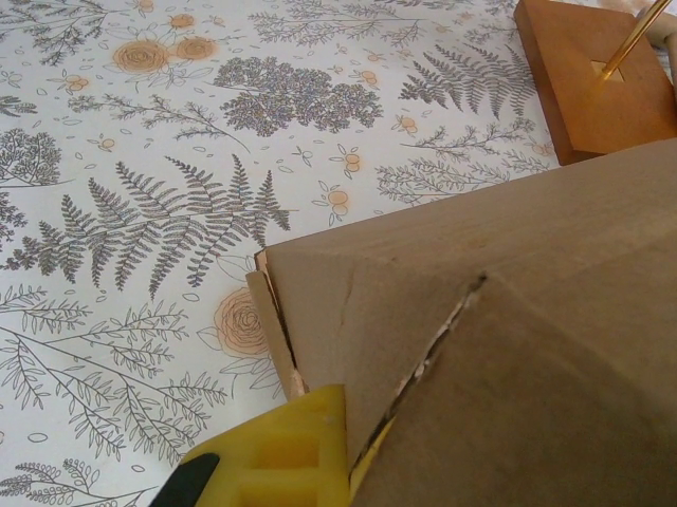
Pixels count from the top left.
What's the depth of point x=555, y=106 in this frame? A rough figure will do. Approximately 33cm.
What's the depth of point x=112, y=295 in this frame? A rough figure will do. Approximately 22cm.
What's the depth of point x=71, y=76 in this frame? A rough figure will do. Approximately 30cm.
